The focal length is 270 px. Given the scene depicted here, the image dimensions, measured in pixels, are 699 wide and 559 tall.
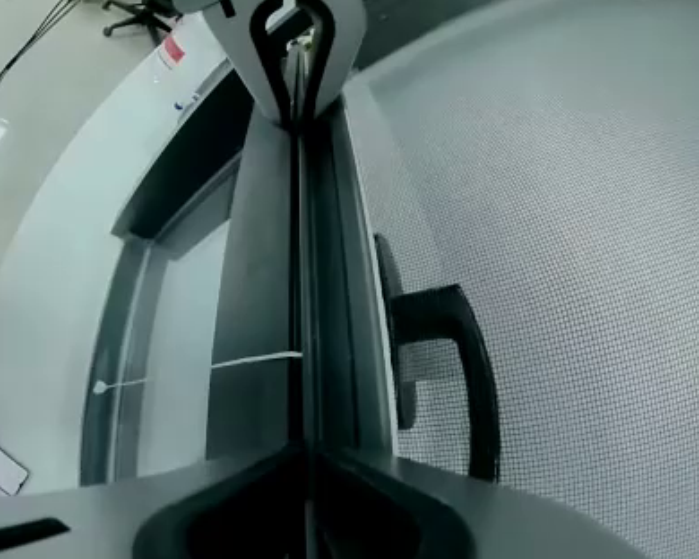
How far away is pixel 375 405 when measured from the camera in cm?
11.2

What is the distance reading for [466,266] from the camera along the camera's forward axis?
7.20 inches

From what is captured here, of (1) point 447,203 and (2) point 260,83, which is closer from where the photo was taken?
(2) point 260,83

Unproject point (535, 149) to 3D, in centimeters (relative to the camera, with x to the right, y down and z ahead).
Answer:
(14.4, -10.1, 18.5)

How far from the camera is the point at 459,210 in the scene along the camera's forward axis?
201 mm

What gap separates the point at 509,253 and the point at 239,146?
1.650ft

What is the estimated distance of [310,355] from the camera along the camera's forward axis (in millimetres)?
125

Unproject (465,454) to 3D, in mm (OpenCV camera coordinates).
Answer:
(74, 104, 143)

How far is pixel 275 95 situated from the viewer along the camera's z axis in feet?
0.545

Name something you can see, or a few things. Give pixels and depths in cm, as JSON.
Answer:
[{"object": "bar", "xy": [300, 266], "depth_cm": 14.0}]

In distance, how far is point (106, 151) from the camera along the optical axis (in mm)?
610

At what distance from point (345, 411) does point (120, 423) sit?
2.323ft

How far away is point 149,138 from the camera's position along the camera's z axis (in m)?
0.741

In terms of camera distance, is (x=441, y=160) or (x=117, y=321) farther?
(x=117, y=321)

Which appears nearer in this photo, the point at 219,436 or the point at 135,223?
the point at 219,436

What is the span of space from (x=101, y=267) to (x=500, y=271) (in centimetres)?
84.3

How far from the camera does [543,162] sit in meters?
0.178

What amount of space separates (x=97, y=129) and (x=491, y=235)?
1071 millimetres
